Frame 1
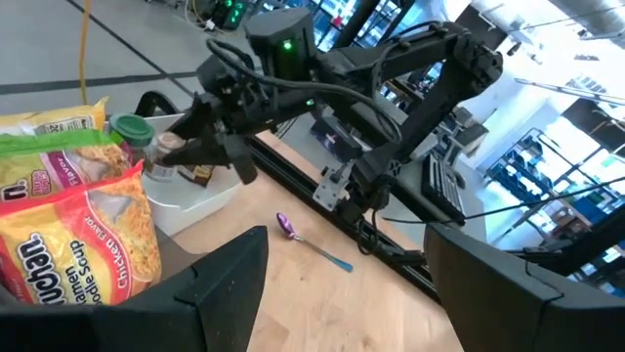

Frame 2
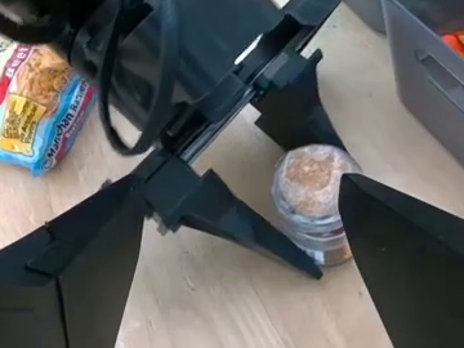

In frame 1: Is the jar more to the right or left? left
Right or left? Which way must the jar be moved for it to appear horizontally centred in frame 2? left
